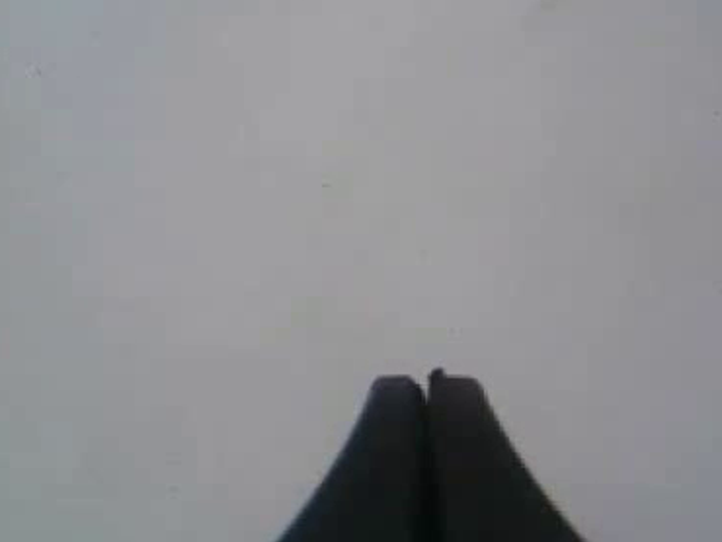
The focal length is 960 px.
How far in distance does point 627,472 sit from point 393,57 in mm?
195

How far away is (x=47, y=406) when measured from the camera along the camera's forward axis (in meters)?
0.26

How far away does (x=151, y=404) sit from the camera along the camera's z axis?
26.2 centimetres

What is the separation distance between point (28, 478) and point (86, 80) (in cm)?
16.5

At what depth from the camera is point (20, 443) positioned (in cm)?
25.3

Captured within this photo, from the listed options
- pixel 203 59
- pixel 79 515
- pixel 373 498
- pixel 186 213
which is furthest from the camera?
pixel 203 59

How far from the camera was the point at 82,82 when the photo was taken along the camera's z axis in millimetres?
356

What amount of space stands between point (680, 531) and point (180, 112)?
216 millimetres

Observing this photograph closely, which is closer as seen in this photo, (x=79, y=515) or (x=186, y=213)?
(x=79, y=515)

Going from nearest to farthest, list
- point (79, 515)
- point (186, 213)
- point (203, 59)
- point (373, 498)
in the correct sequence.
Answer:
point (373, 498) → point (79, 515) → point (186, 213) → point (203, 59)

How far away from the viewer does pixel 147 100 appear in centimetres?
35.1

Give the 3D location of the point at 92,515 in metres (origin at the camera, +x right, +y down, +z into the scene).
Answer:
(-0.064, 0.058, 0.241)

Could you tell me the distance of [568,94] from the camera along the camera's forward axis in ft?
1.21

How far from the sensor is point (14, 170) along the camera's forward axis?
1.057ft

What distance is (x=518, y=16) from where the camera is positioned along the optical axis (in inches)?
16.00

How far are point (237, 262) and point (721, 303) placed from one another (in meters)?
0.15

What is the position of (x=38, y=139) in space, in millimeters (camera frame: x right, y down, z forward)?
(-110, -45, 333)

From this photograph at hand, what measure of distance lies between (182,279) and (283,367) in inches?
1.77

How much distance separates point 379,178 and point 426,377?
8.5 centimetres

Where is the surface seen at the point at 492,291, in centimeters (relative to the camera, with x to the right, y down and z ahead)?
(4.1, 0.6, 29.6)

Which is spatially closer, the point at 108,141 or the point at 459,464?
the point at 459,464

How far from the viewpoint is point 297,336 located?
0.28m
